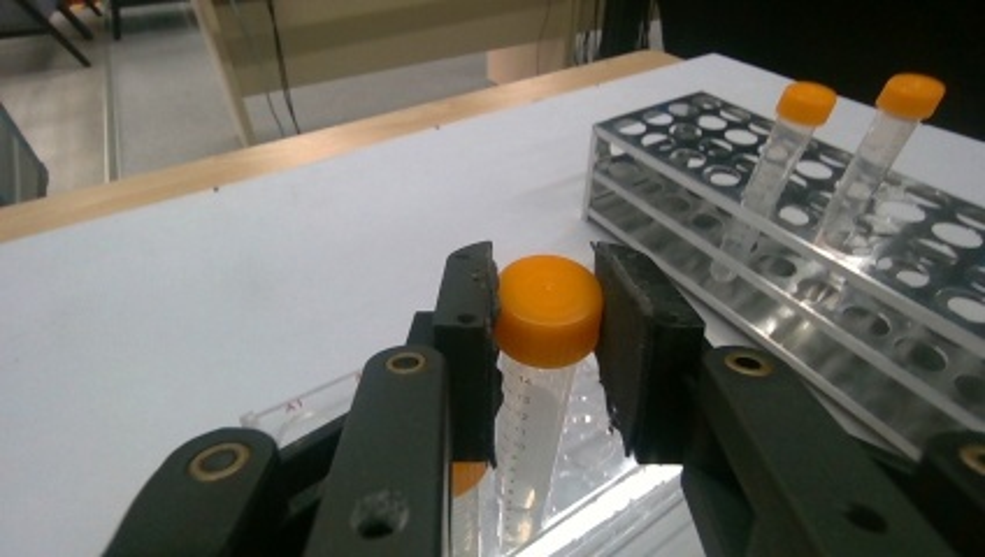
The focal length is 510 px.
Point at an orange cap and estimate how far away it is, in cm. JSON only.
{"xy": [911, 96], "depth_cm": 21.3}
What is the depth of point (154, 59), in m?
2.79
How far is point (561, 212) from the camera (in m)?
0.37
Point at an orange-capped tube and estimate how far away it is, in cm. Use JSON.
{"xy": [549, 319], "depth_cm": 8.6}
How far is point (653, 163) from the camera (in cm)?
28.7
